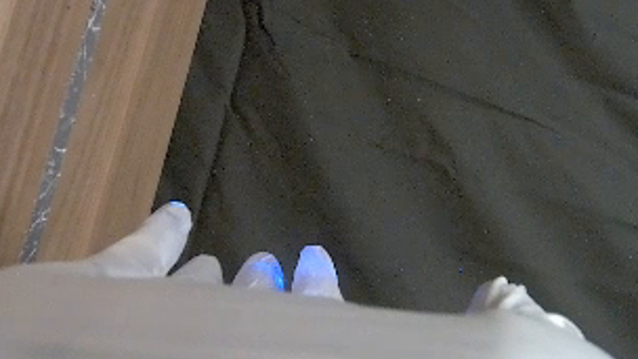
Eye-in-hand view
Query: What depth does the camera see the spot at (x=311, y=49) at?
Result: It's 55.8cm away.
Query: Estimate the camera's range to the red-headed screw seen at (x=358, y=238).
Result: This photo doesn't show any red-headed screw.
Query: Give me the range from the camera to the creased black curtain seen at (x=515, y=61).
Result: 61.2cm or so.
Query: How far back from the spot at (x=181, y=87) is the spot at (x=435, y=89) along the optical axis?
Result: Close to 8.2cm.
Query: Point to a thin grey strip.
Result: (x=91, y=40)
